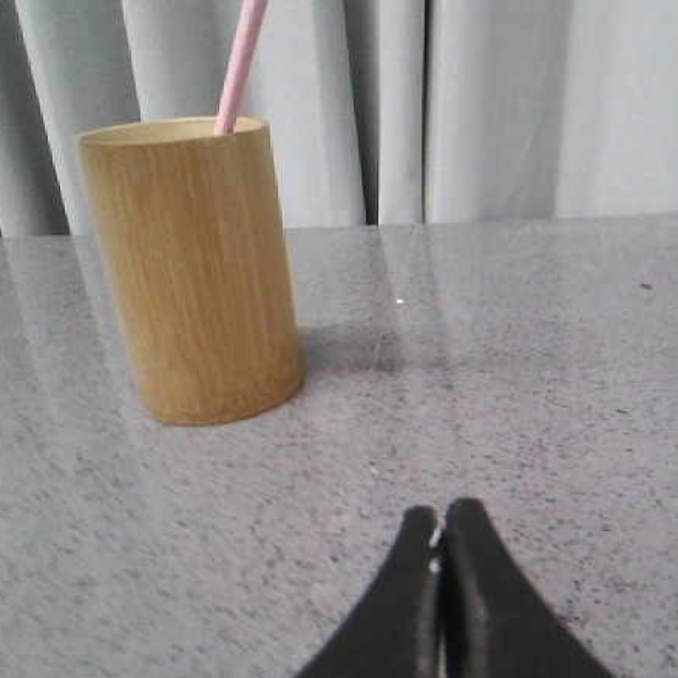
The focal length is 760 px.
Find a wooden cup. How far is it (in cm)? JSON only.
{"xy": [184, 196], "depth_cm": 30.9}
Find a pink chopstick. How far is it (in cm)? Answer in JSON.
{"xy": [238, 76], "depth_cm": 30.1}
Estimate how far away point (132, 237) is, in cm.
31.4
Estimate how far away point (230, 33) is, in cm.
65.7
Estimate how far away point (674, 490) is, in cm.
28.9
